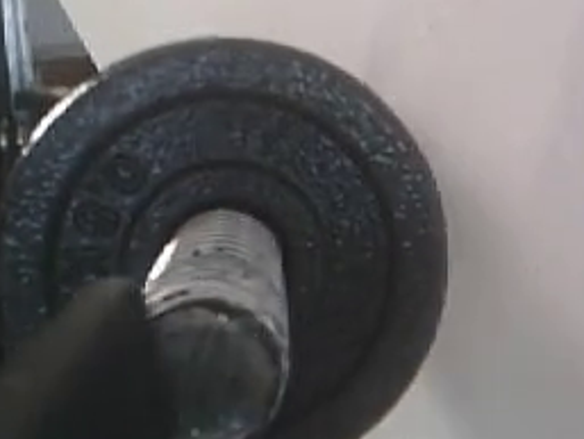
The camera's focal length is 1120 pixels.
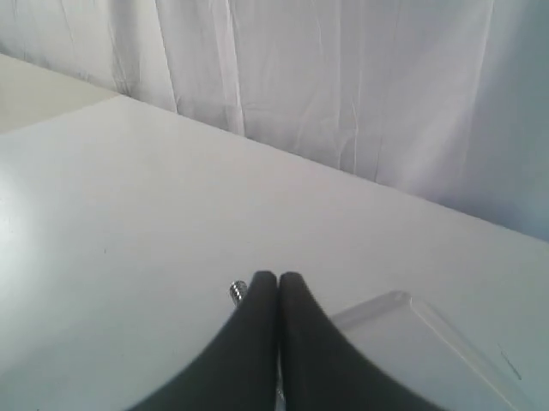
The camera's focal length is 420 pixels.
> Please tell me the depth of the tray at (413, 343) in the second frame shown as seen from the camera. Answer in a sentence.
The image puts the tray at (413, 343) in the second frame shown at a depth of 20.9 inches.
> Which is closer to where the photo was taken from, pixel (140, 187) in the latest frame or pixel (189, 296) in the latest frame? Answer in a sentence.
The nearer to the camera, of pixel (140, 187) in the latest frame and pixel (189, 296) in the latest frame, is pixel (189, 296) in the latest frame.
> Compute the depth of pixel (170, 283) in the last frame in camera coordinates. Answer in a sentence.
Pixel (170, 283) in the last frame has a depth from the camera of 24.2 inches.
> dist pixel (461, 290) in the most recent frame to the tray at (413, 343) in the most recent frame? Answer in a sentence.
The vector from pixel (461, 290) in the most recent frame to the tray at (413, 343) in the most recent frame has a length of 5.0 inches.
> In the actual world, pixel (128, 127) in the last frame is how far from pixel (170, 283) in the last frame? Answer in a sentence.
Measured point to point, pixel (128, 127) in the last frame and pixel (170, 283) in the last frame are 23.2 inches apart.
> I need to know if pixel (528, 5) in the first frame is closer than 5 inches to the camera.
No.
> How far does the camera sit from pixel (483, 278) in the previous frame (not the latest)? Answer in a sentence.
In camera coordinates, pixel (483, 278) in the previous frame (not the latest) has a depth of 13.5 inches.
